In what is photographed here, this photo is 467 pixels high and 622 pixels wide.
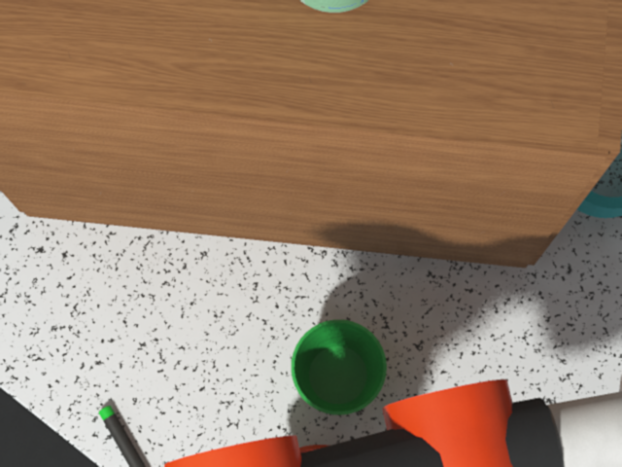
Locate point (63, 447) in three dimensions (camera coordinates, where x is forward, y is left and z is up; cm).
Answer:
(228.6, 33.2, -28.6)

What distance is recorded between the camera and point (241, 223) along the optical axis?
5.155 feet

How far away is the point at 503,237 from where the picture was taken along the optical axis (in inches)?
59.27

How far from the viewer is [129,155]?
1335 millimetres

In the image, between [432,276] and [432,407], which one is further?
[432,276]

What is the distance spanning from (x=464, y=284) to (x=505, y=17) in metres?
0.49

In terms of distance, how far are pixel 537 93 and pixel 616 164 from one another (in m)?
0.50

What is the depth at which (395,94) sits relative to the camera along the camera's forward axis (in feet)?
3.88

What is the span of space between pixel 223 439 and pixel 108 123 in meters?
0.47

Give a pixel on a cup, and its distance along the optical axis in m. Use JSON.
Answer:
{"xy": [338, 367], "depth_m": 1.625}

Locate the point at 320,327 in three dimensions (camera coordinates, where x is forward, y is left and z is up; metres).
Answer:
(1.560, -0.008, -0.086)

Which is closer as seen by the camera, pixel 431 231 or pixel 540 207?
pixel 540 207

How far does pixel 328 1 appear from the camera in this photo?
116.4 centimetres

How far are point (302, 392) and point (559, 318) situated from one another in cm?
26.8

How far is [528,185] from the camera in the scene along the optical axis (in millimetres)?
1290

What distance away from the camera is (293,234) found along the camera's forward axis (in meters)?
1.60

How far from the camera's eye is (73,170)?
141.7 cm

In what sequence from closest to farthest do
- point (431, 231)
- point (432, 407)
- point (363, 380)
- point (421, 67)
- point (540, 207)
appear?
point (421, 67) < point (432, 407) < point (540, 207) < point (431, 231) < point (363, 380)
